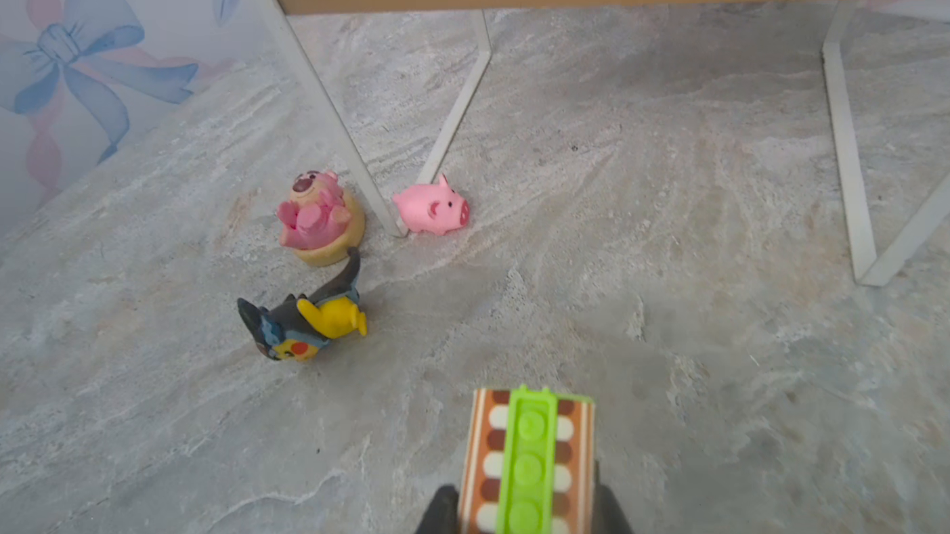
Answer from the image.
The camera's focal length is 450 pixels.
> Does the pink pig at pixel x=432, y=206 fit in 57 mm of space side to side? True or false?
True
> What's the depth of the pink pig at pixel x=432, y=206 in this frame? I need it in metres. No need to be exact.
0.30
